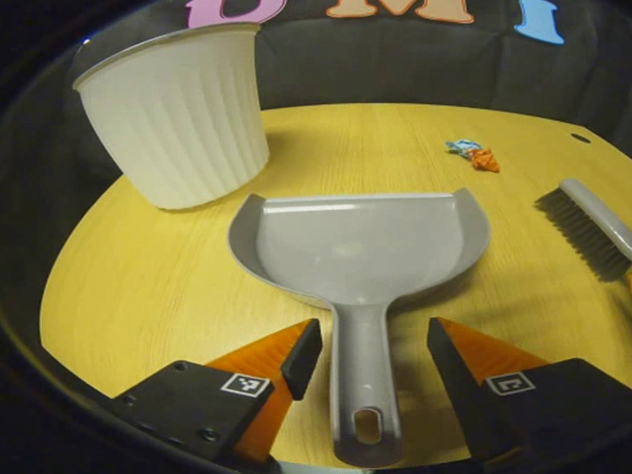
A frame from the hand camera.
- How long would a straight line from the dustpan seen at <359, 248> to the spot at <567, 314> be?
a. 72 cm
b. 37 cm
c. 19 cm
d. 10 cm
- c
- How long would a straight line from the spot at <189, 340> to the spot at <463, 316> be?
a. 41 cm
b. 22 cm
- b
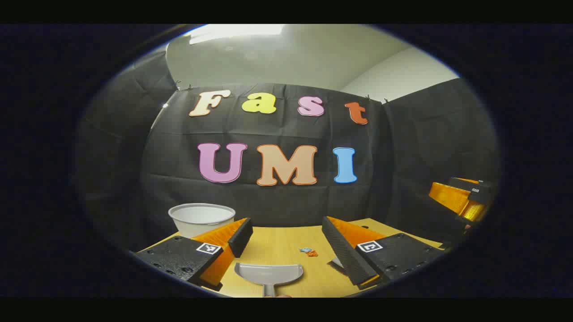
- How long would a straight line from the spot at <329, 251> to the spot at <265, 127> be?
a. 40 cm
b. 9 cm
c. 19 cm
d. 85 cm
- d
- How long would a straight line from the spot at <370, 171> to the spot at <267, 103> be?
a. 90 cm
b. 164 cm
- a
